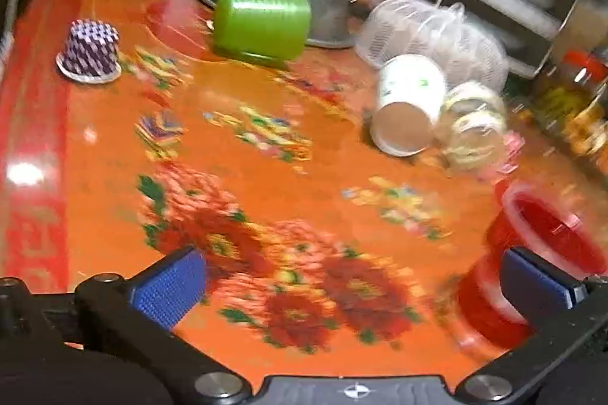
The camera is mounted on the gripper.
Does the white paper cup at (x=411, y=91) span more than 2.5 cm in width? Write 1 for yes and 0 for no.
1

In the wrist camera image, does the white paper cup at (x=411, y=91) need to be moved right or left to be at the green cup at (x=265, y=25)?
left

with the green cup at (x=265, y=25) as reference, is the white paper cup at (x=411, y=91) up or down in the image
down

